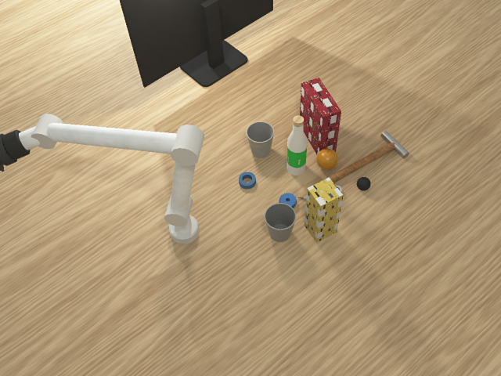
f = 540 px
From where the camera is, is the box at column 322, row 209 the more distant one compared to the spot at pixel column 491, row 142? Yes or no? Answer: no
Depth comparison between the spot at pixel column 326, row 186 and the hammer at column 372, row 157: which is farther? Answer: The hammer at column 372, row 157 lies farther out.
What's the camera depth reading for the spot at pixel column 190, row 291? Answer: Estimated at 152 centimeters.
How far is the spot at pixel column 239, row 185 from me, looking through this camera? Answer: Close to 172 centimeters.
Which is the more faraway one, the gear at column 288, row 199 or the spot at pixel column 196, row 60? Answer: I think the spot at pixel column 196, row 60.
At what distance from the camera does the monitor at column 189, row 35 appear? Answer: I'd say 187 centimeters.
